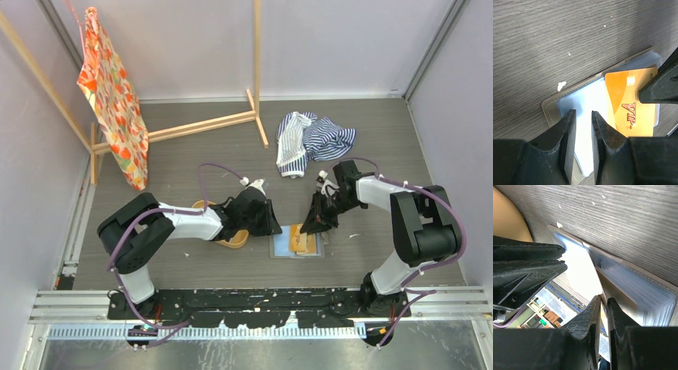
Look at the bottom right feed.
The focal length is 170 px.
The spot at [537, 213] to the card holder at [650, 294], how far? Reply in plain English.
Just about 14.5 cm.

Quick one: depth of the card holder at [650, 294]? Reply in plain English.
I'd say 12.2 cm.

From where this photo was taken, how far away is the spot at [572, 249]? Reply in plain English.
17.7 cm.

